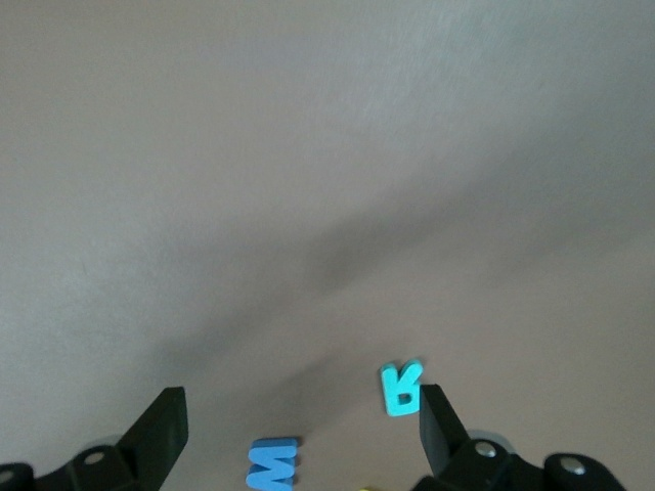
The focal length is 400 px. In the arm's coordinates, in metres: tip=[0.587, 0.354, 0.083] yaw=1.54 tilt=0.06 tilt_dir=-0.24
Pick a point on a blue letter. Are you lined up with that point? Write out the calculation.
Blue letter: pixel (401, 389)
Where the gripper would land: (313, 316)
Gap right in the image ~ 0.056 m
Gap up in the image ~ -0.047 m
Image right, in the arm's axes = (cos(yaw), sin(yaw)) = (cos(1.54), sin(1.54)) = (0.031, 1.000)
Image up, in the arm's axes = (-sin(yaw), cos(yaw)) = (-1.000, 0.031)
Move = gap right * image right + gap up * image up = 0.056 * (0.031, 1.000) + (-0.047) * (-1.000, 0.031) = (0.049, 0.055) m
Target = tip + move = (0.587, 0.354) + (0.049, 0.055) = (0.636, 0.409) m
Length of the move = sqrt(0.049**2 + 0.055**2) = 0.074 m
Lined up (within 0.02 m)? 0.074 >= 0.02, so no
